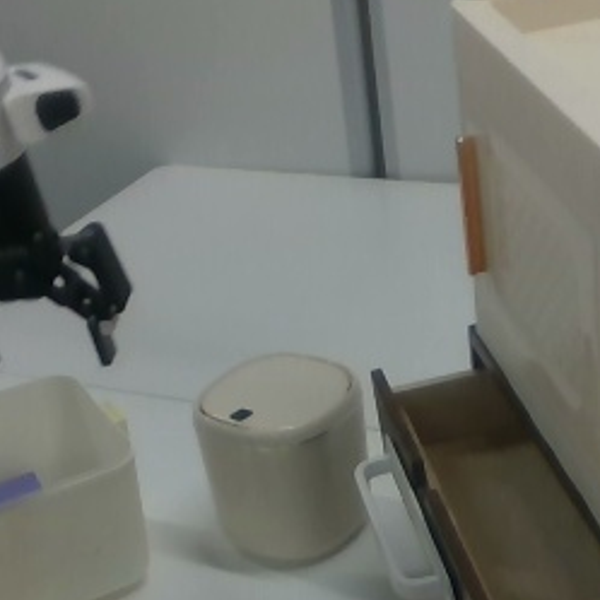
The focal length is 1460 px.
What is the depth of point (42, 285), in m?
1.002
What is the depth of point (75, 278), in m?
1.024
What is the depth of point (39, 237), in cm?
98.5
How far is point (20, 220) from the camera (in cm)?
96.4
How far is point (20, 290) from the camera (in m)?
1.015
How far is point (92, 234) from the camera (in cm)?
99.0
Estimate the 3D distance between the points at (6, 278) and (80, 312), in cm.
5.5
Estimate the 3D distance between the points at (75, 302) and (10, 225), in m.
0.076
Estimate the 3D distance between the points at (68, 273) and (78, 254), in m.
0.042
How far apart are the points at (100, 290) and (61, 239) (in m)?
0.042
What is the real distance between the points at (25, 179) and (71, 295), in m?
0.087
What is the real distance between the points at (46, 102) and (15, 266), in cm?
11.4
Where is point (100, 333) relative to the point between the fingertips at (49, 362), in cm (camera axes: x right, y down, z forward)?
4.2, -1.7, -3.2
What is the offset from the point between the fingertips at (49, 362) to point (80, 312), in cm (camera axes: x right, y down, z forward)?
3.1, -3.0, -5.0
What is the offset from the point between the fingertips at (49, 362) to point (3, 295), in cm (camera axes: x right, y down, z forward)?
-2.3, -4.2, -4.9
